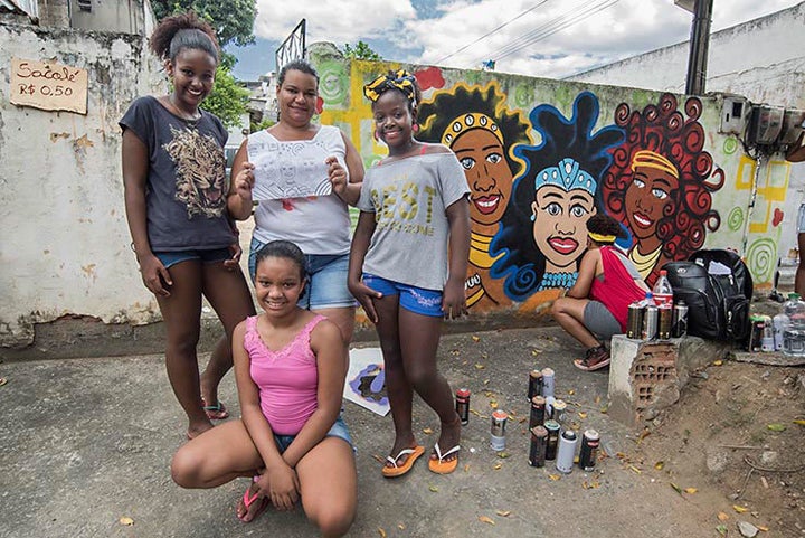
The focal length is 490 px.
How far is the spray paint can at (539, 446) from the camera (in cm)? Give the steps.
Endpoints: (540, 425), (536, 467)
Physical size: about 22.9 cm
Size in the image = sqrt((540 - 536)^2 + (467 - 425)^2) = 42 px
Depth = focal length * physical size / size in the image = 490 * 22.9 / 42 = 267.2 cm
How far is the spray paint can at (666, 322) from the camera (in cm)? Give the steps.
Endpoints: (665, 304), (665, 340)
Physical size: about 21.7 cm
Size in the image = 340 - 304 = 36 px
Depth = focal length * physical size / size in the image = 490 * 21.7 / 36 = 295.4 cm
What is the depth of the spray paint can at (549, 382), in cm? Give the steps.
Endpoints: (547, 367), (549, 397)
Physical size: about 19.8 cm
Size in the image = sqrt((549 - 547)^2 + (397 - 367)^2) = 30 px
Depth = focal length * physical size / size in the image = 490 * 19.8 / 30 = 323.4 cm
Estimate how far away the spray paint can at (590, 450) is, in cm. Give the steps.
Endpoints: (593, 429), (584, 470)
Physical size: about 22.3 cm
Size in the image = sqrt((593 - 584)^2 + (470 - 429)^2) = 42 px
Depth = focal length * physical size / size in the image = 490 * 22.3 / 42 = 260.2 cm
